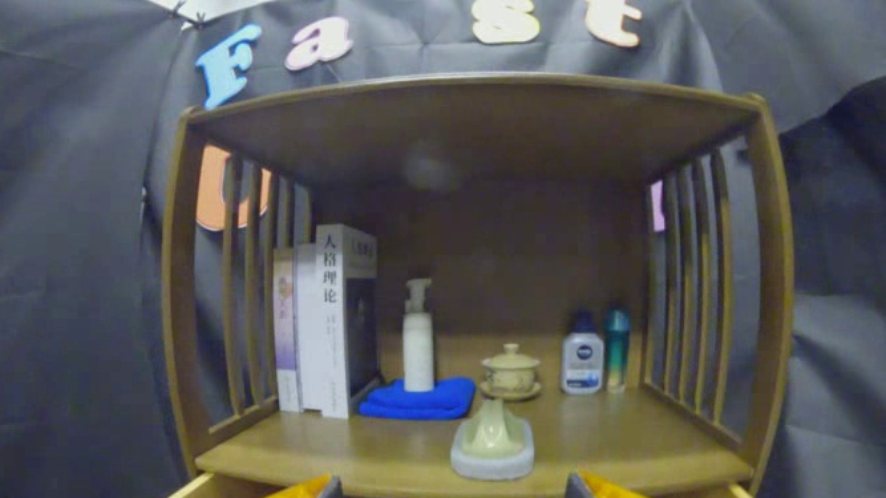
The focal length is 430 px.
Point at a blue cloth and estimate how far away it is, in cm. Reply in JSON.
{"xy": [412, 405], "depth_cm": 53.2}
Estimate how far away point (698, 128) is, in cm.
36.4
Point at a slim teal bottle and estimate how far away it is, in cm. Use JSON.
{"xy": [618, 316], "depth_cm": 61.3}
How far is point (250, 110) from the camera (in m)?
0.329
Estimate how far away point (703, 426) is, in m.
0.419
